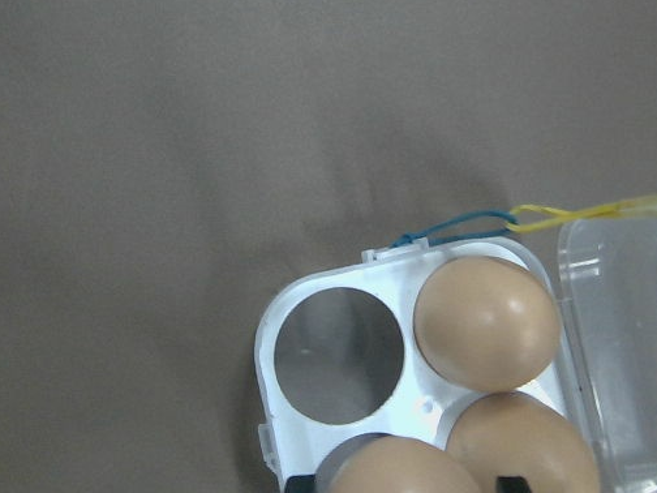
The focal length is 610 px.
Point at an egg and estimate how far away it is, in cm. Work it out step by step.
Position in the image: (486, 322)
Endpoints: (418, 301), (557, 347)
Apparent size = √((557 − 418)² + (347 − 301)²) = 146 px
True size ≈ 4.5 cm
Depth = focal length × true size ÷ apparent size = 610 × 4.5 ÷ 146 = 18.8 cm
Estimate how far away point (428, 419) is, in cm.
19.7
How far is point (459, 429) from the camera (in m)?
0.194
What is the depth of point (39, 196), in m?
0.205
